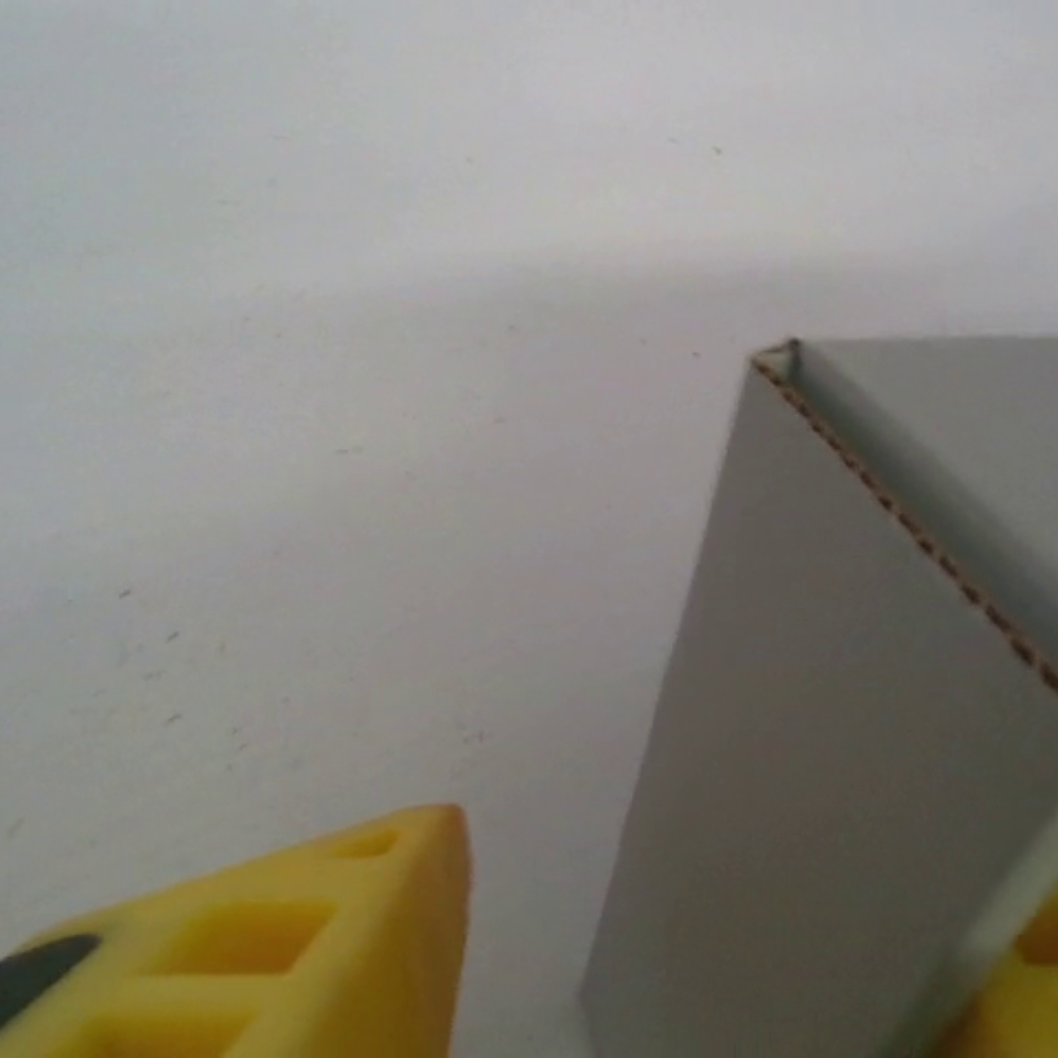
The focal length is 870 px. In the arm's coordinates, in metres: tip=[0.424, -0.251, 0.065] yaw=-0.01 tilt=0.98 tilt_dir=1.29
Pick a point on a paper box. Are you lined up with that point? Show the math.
Paper box: pixel (873, 728)
Spot straight below the gripper: (641, 849)
Error right in the image ≈ 0.000 m
Error up in the image ≈ 0.003 m
Image right, in the arm's axes = (cos(yaw), sin(yaw)) = (cos(-0.01), sin(-0.01)) = (1.000, -0.010)
Image up, in the arm's axes = (-sin(yaw), cos(yaw)) = (0.010, 1.000)
Move = error right · image right + error up · image up = 0.000 · (1.000, -0.010) + 0.003 · (0.010, 1.000) = (0.000, 0.003) m
Goal = tip + move = (0.424, -0.251) + (0.000, 0.003) = (0.424, -0.248) m
Length of the move = √(0.000² + 0.003²) = 0.003 m
Lined up (within 0.02 m)? 0.003 < 0.02, so yes
